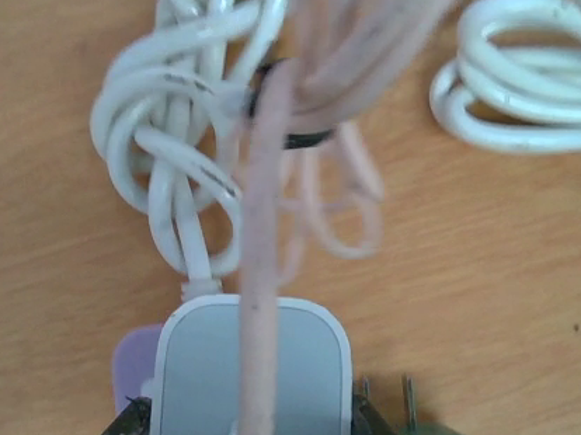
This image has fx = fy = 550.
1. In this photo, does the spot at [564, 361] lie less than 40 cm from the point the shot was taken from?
Yep.
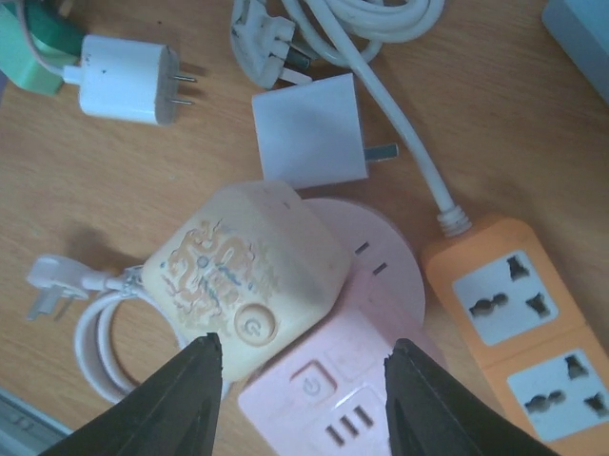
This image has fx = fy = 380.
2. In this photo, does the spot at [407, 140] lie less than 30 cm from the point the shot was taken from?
Yep.
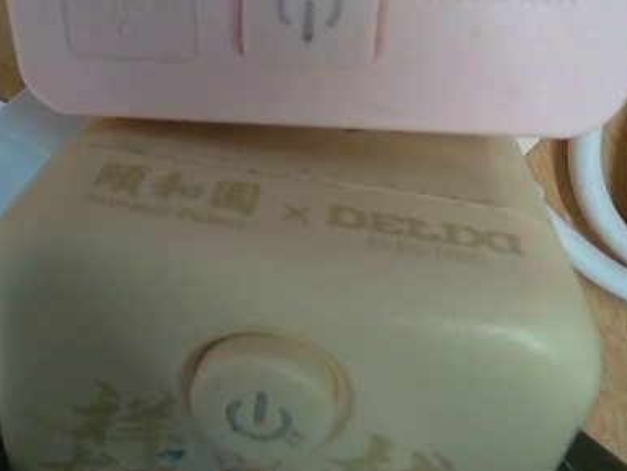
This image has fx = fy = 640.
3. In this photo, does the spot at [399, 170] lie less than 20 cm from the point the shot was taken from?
Yep.
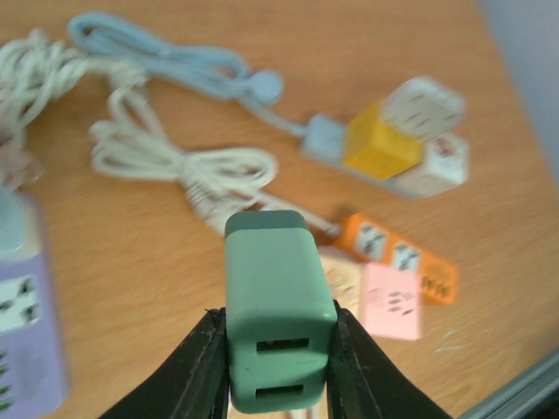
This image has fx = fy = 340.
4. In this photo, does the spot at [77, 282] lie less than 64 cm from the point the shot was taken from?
Yep.
